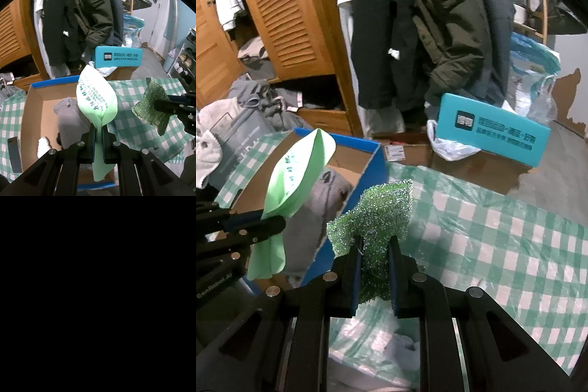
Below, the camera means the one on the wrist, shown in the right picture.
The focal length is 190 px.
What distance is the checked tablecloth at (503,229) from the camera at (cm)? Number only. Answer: 31.8
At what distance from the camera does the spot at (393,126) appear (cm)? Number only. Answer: 84.6
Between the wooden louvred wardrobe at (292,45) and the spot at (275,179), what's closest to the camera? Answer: spot at (275,179)
